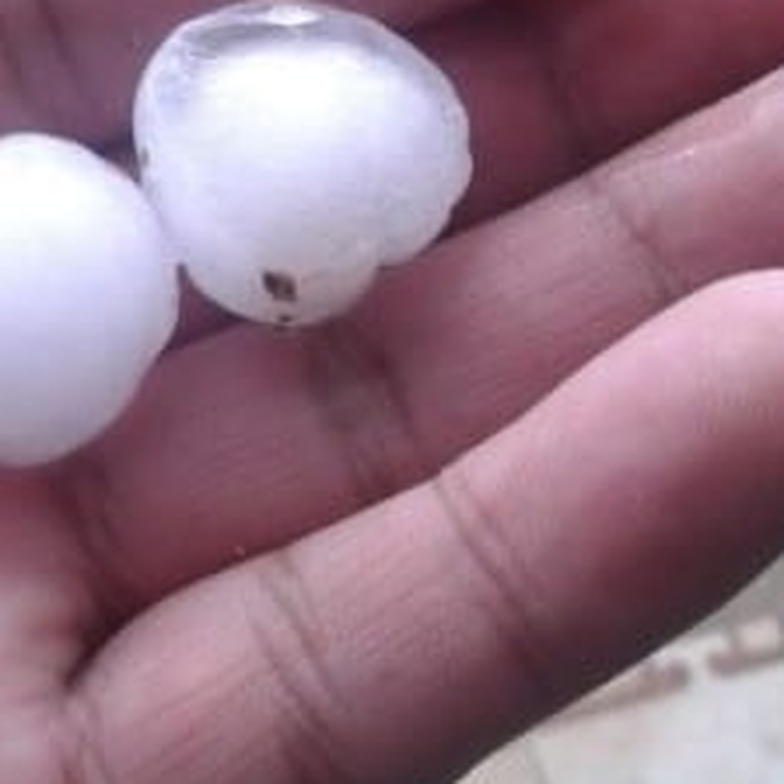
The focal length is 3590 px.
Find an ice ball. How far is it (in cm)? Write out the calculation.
Pixel: (295, 155)
Edges: (138, 106), (456, 201)
Size in the image = sqrt((456 - 138)^2 + (201 - 106)^2) = 332 px
Real size ≈ 2.5 cm
Distance from the camera = focal length * real size / size in the image = 3590 * 2.5 / 332 = 27.0 cm
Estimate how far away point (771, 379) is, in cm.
24.3
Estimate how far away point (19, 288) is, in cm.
26.7
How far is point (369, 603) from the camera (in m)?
0.251
